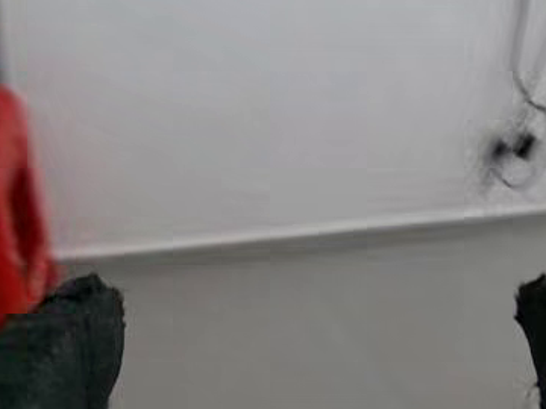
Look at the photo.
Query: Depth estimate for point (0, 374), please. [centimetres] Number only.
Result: 7.0
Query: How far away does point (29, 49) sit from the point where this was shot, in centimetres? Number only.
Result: 98.7
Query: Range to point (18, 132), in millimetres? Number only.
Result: 952
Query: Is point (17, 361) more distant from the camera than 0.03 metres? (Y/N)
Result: Y.
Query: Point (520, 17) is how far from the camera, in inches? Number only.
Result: 51.5
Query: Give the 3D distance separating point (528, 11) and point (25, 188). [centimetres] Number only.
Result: 105.1
